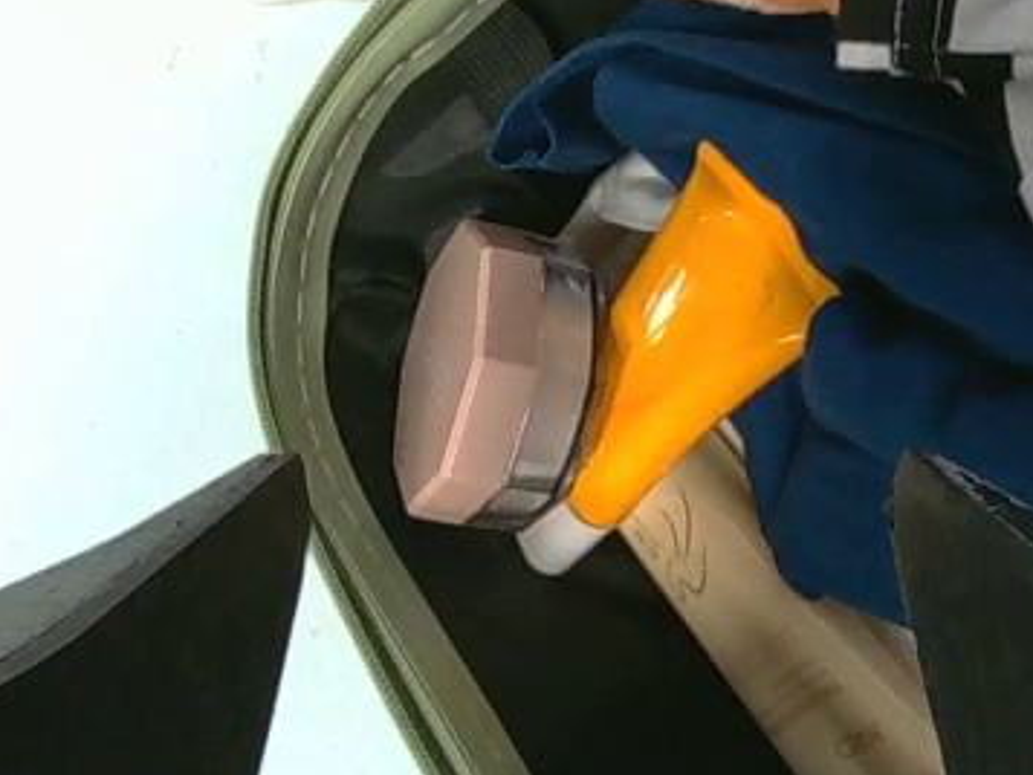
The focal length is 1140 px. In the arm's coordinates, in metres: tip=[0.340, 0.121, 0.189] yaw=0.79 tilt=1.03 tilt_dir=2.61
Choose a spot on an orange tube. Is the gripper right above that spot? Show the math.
Orange tube: pixel (724, 293)
Spot straight below the gripper: (786, 461)
Error right in the picture ~ -0.005 m
Error up in the picture ~ 0.033 m
Picture right, in the arm's axes = (cos(yaw), sin(yaw)) = (cos(0.79), sin(0.79)) = (0.704, 0.710)
Picture up, in the arm's axes = (-sin(yaw), cos(yaw)) = (-0.710, 0.704)
Move = error right * picture right + error up * picture up = -0.005 * (0.704, 0.710) + 0.033 * (-0.710, 0.704) = (-0.027, 0.020) m
Target = tip + move = (0.340, 0.121) + (-0.027, 0.020) = (0.313, 0.141) m
Length of the move = sqrt((-0.027)**2 + 0.020**2) = 0.034 m
Lined up (within 0.02 m)? 0.034 >= 0.02, so no
